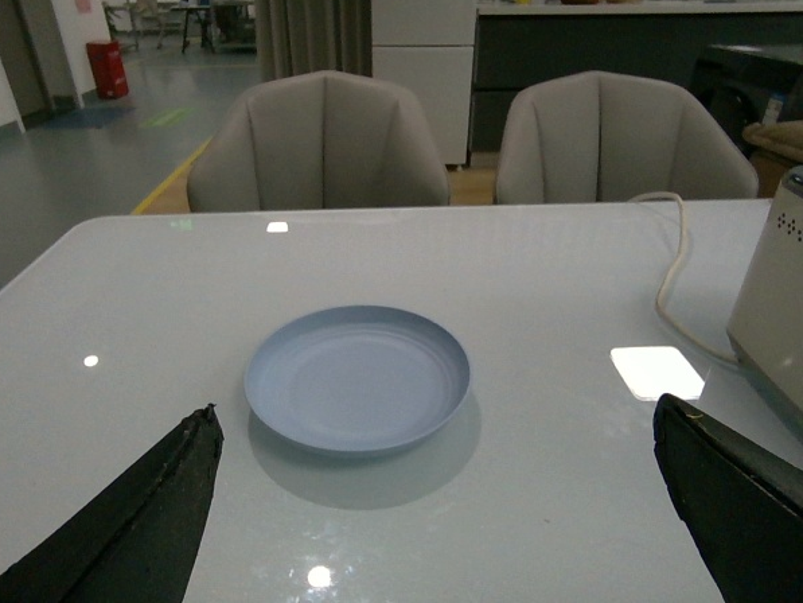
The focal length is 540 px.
Is the plate near 350,381 located on the left relative to the gripper in this image? Return a boolean.

True

Teleop check — nudging the hand 700 millimetres forward, would it still be short of the plate near 350,381? Return a boolean.

False

